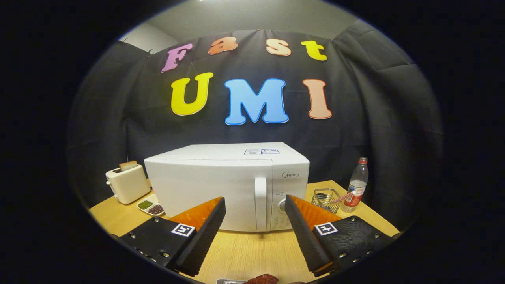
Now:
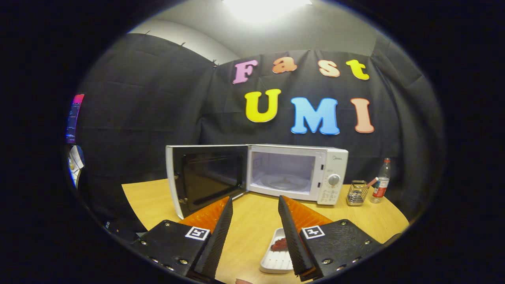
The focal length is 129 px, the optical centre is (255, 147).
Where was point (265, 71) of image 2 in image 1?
[199, 54]
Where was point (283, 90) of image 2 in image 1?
[217, 72]
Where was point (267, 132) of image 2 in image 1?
[196, 127]
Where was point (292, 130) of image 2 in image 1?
[227, 121]
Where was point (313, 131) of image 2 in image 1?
[254, 120]
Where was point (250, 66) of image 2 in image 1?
[183, 50]
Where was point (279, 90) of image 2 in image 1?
[211, 74]
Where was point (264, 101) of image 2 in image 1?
[193, 88]
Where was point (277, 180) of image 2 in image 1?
hidden
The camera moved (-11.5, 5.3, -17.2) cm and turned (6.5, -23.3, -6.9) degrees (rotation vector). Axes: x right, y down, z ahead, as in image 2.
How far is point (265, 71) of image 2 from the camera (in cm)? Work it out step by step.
Same point in image 1: (199, 54)
Lens distortion: too large to triangulate
Estimated depth ~ 100.2 cm
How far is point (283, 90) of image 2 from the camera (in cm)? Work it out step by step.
Same point in image 1: (217, 72)
Lens distortion: too large to triangulate
Estimated depth ~ 91.0 cm
